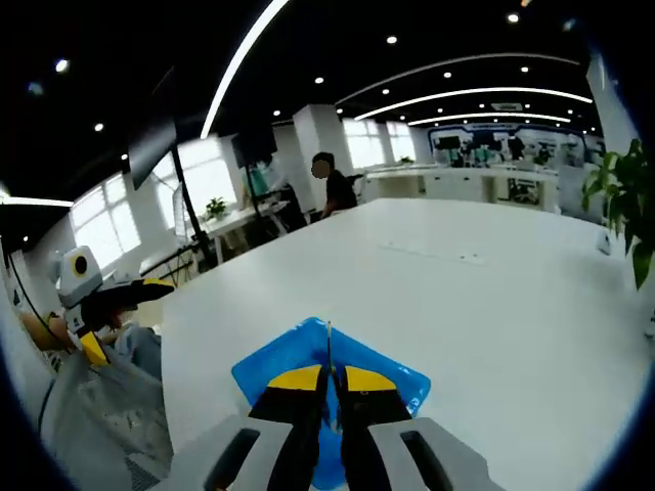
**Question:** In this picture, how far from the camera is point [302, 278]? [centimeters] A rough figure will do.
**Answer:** Roughly 49 cm from the viewpoint.

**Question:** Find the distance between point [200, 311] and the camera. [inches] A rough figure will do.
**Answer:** The depth is 17 in.

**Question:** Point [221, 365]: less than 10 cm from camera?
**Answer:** No

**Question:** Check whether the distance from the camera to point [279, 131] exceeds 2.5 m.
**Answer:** Yes

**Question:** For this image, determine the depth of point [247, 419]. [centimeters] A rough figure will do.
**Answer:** 5 cm from the camera.

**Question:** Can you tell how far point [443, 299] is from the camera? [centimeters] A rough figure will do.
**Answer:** Roughly 31 cm from the viewpoint.

